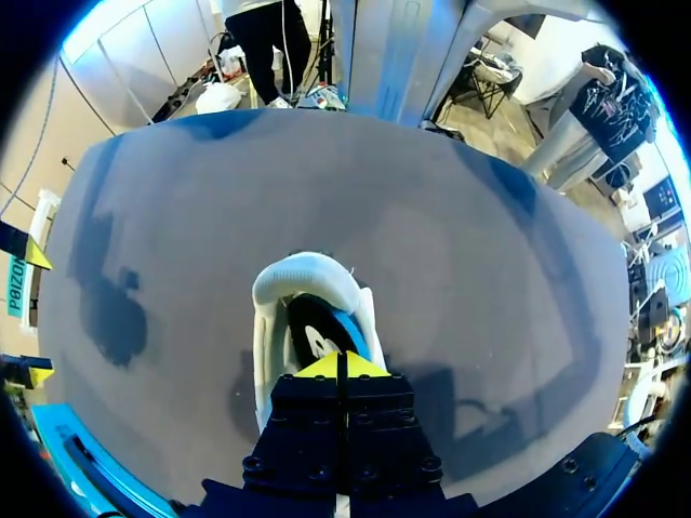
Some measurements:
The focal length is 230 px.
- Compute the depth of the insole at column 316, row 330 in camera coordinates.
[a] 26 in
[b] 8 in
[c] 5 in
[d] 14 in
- c
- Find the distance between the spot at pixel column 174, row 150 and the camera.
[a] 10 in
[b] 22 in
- a
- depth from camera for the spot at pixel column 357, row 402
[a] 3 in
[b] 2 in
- a
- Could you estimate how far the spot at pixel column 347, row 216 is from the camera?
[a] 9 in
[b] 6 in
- a
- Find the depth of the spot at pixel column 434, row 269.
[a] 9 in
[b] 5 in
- a
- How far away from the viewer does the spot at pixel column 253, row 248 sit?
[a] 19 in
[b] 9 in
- b
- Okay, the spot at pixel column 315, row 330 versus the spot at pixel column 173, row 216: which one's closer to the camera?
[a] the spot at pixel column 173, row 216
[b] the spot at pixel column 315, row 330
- b
